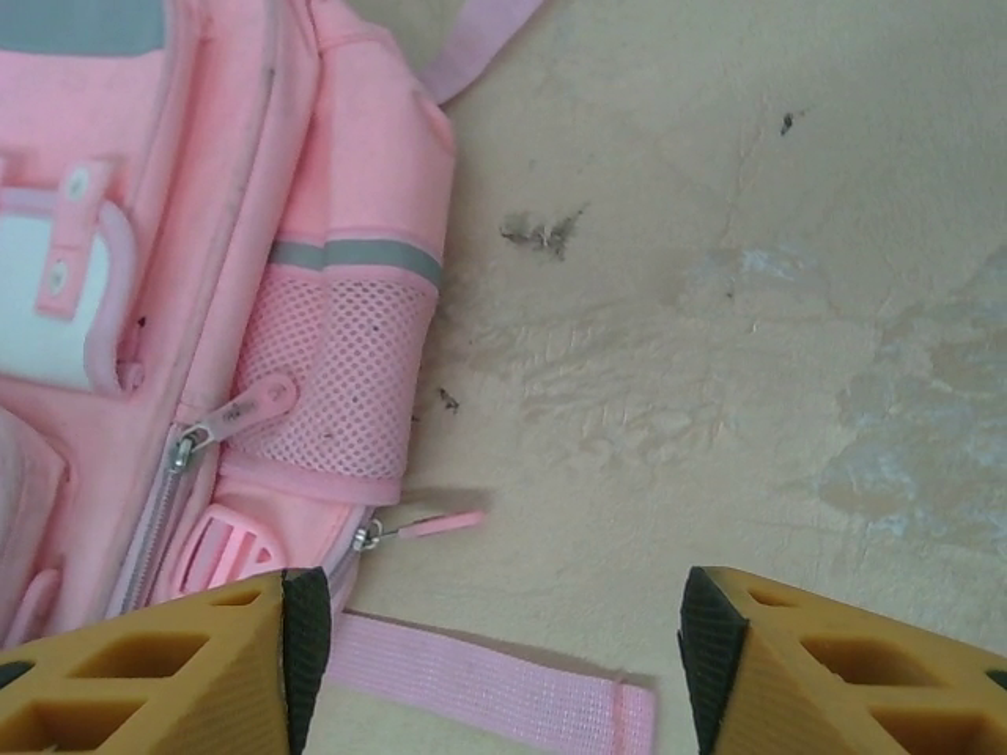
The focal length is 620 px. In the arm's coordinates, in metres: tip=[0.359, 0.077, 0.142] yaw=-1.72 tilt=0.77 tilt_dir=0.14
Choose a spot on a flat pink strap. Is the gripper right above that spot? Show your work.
Flat pink strap: pixel (490, 685)
Spot straight below the gripper: (611, 575)
Error right in the image ≈ -0.044 m
Error up in the image ≈ -0.037 m
Image right, in the arm's axes = (cos(yaw), sin(yaw)) = (cos(-1.72), sin(-1.72)) = (-0.149, -0.989)
Image up, in the arm's axes = (-sin(yaw), cos(yaw)) = (0.989, -0.149)
Move = error right · image right + error up · image up = -0.044 · (-0.149, -0.989) + (-0.037) · (0.989, -0.149) = (-0.030, 0.049) m
Target = tip + move = (0.359, 0.077) + (-0.030, 0.049) = (0.329, 0.126) m
Distance to move = √((-0.030)² + 0.049²) = 0.057 m
Lined up (within 0.02 m)? 0.057 ≥ 0.02, so no
